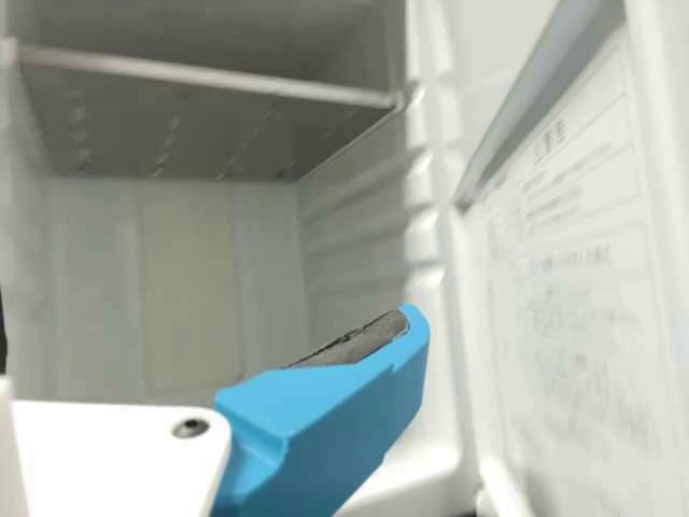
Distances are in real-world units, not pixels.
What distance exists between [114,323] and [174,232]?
112 millimetres

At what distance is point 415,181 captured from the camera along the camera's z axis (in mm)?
376

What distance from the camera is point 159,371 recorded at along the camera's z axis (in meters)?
0.513

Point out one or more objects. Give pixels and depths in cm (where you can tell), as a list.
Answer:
- ribbed side wall [362, 241]: 45.8 cm
- flat shelf [204, 123]

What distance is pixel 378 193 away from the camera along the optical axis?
42.3cm

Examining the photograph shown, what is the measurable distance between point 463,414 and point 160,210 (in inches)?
14.61

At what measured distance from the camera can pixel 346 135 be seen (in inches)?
17.50

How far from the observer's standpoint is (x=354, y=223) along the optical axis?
46.7 cm

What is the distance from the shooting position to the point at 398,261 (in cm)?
40.5

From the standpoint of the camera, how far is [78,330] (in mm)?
479

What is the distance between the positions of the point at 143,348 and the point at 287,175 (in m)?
0.241

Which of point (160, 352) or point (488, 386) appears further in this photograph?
point (160, 352)

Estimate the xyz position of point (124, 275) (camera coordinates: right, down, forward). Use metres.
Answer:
(-0.226, 0.018, 0.502)

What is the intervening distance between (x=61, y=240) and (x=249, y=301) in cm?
19.5

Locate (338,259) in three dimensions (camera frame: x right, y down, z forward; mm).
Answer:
(-6, 1, 503)

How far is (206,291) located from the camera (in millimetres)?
537

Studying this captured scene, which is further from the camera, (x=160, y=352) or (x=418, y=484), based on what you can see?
(x=160, y=352)
